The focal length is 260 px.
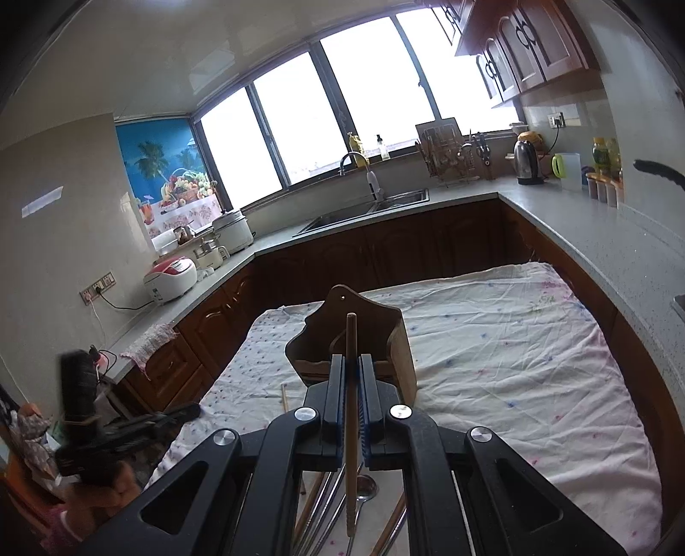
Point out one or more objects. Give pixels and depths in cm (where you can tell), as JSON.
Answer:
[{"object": "holder", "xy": [385, 334]}, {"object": "spoon", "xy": [364, 488], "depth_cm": 24.6}]

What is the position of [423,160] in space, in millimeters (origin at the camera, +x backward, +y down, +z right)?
(-1527, -871, 498)

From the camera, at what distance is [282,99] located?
1.671 m

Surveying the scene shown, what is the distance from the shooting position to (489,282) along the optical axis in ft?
1.720

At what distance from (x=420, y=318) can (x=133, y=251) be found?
1691 millimetres

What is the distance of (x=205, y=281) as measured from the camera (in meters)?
1.361

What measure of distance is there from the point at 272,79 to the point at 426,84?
123.2 centimetres

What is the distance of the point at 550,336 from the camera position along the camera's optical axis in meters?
0.337

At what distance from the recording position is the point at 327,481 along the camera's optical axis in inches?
10.89

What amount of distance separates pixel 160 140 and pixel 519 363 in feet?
8.454

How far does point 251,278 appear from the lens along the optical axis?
152.4cm

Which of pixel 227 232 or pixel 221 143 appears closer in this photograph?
pixel 227 232

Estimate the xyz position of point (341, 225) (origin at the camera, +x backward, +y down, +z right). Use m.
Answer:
(-1.335, -0.349, -0.033)

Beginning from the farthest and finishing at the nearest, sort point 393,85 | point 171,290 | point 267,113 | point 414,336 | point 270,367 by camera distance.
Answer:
1. point 267,113
2. point 393,85
3. point 171,290
4. point 270,367
5. point 414,336

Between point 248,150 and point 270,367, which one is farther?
point 248,150

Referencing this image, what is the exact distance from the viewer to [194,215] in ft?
6.188

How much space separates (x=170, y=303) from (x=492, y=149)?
6.970ft

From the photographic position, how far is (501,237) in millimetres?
1131
